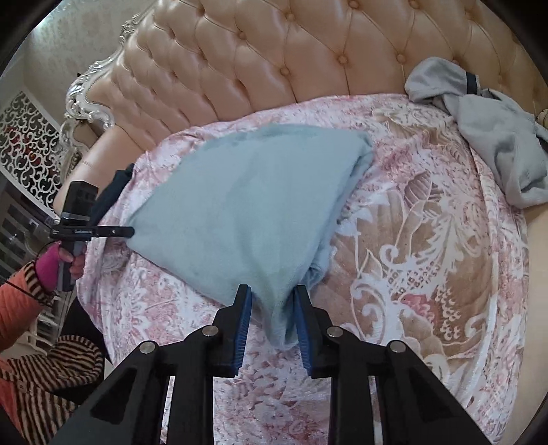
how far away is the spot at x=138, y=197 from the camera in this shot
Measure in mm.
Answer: 401 mm
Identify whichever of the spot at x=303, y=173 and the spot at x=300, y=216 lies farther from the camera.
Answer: The spot at x=303, y=173
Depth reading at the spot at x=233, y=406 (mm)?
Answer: 113 mm
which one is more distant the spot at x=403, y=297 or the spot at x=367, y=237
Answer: The spot at x=367, y=237
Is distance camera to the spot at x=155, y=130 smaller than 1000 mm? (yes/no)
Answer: Yes
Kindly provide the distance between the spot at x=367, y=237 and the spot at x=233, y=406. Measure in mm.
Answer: 160 mm
